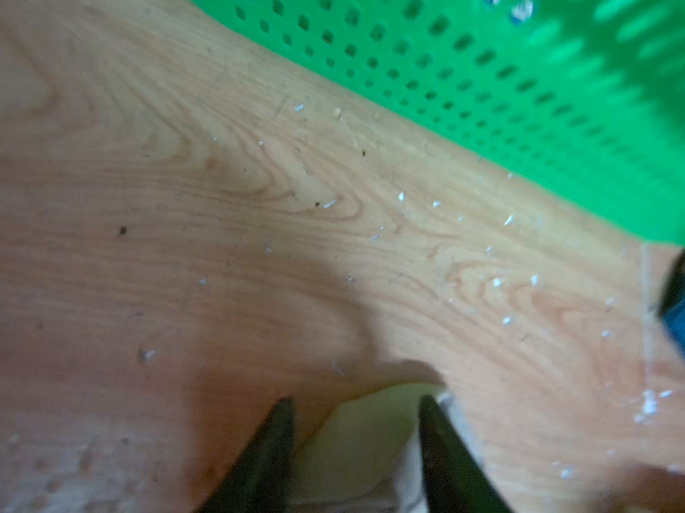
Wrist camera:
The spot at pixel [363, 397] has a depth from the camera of 4.3 in.
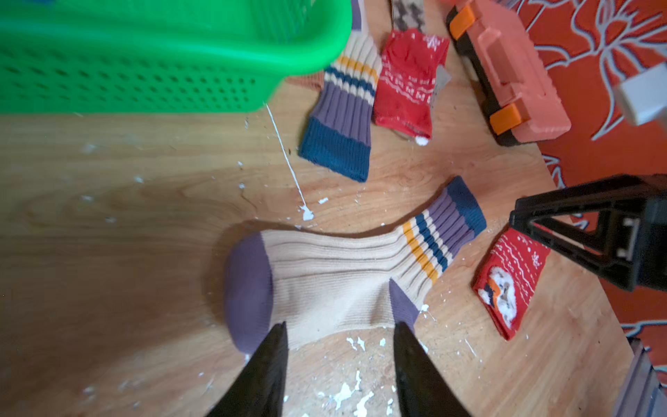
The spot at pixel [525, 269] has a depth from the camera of 12.3 in.
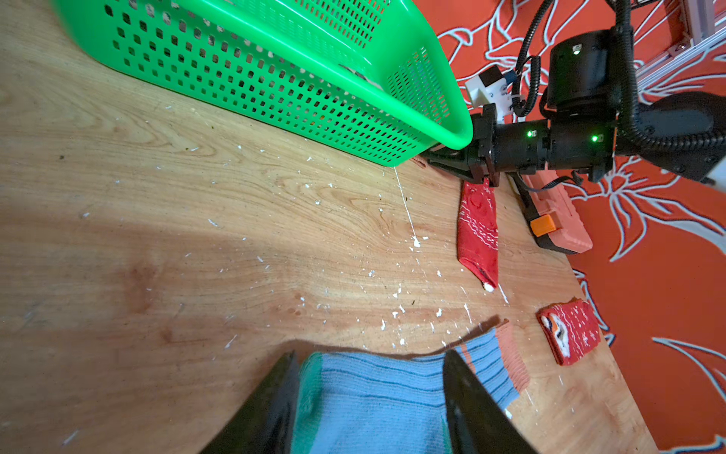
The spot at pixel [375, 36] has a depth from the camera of 15.1 in.
